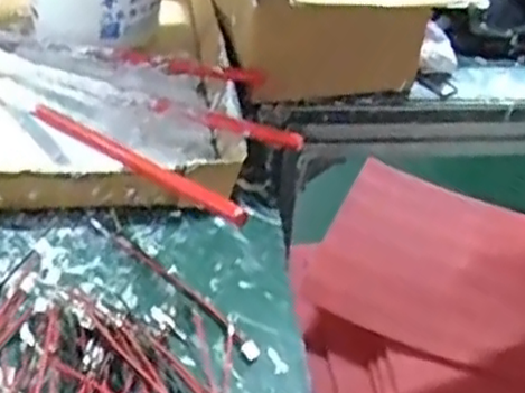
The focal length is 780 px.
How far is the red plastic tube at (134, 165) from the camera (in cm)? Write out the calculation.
Opposite edges: (33, 111), (246, 219)
Actual span ≈ 14.9 cm
Span in pixels = √((246 − 33)² + (219 − 111)²) = 239 px
Distance from the camera = focal length × actual span ÷ span in pixels = 780 × 14.9 ÷ 239 = 48.6 cm
